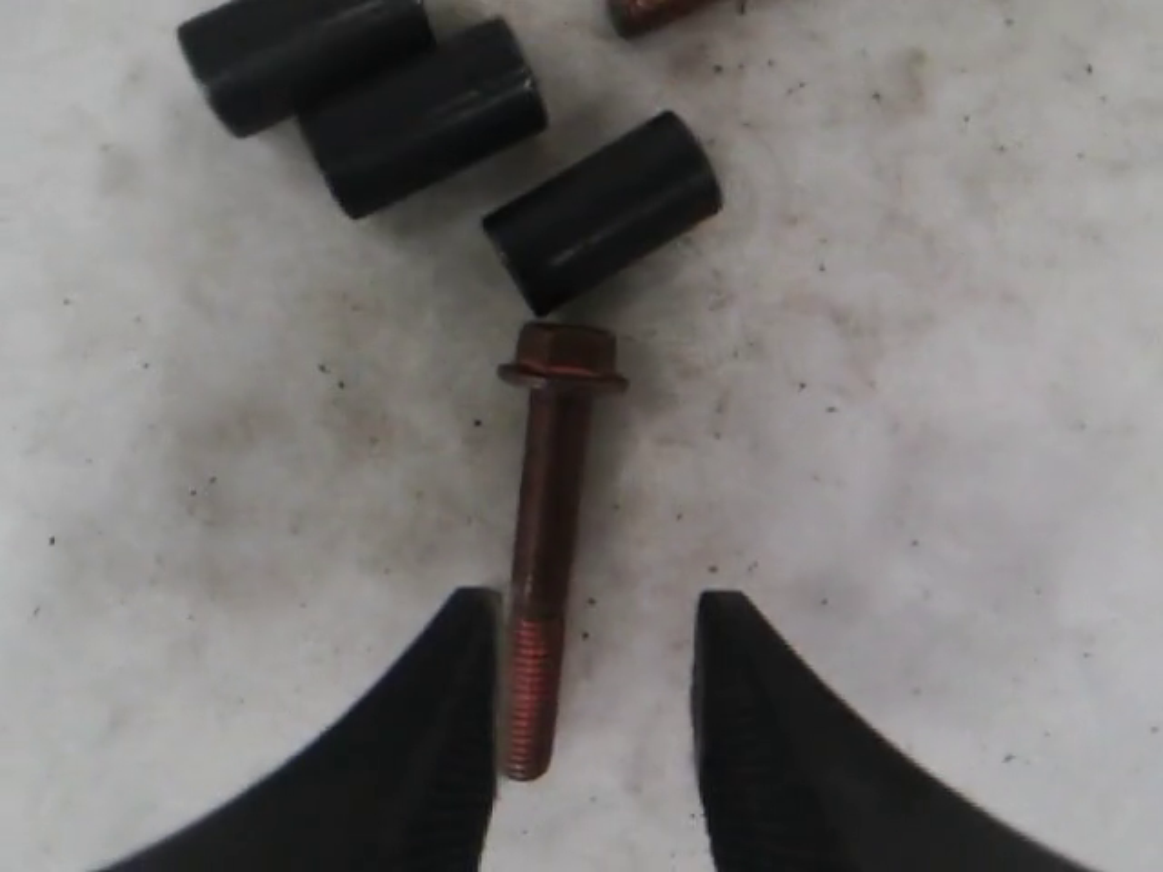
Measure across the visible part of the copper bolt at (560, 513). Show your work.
Actual size: about 6.2 cm
Edge pixels: (559, 697), (562, 324)
Apparent size = sqrt((562 - 559)^2 + (697 - 324)^2) = 373 px
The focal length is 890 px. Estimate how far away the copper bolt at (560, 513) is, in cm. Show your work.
Depth = focal length * actual size / apparent size = 890 * 6.2 / 373 = 14.8 cm
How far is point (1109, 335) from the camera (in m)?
0.151
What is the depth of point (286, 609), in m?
0.146
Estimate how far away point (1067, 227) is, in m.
0.149
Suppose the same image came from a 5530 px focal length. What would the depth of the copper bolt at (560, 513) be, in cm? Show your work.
Depth = focal length * actual size / apparent size = 5530 * 6.2 / 373 = 91.9 cm
